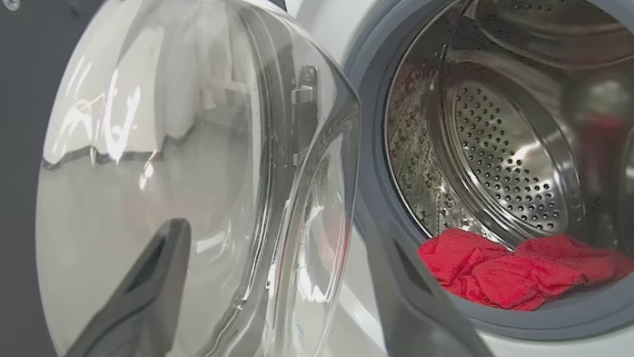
[request] Quick one: depth of the point at (74, 112)? (Unit: cm)
[reply] roughly 18.1 centimeters
[request] How far away does the point at (569, 22) sit from the point where this was shot? (Unit: cm)
[reply] roughly 65.9 centimeters
[request] Compare the point at (167, 27) with the point at (334, 54): which one is closer to the camera?
[reply] the point at (167, 27)
[request] The point at (310, 246) — depth? (Unit: cm)
[reply] roughly 31.6 centimeters
[request] Measure the point at (167, 27) to the point at (74, 112), straight line. (Unit: cm)
[reply] roughly 6.5 centimeters
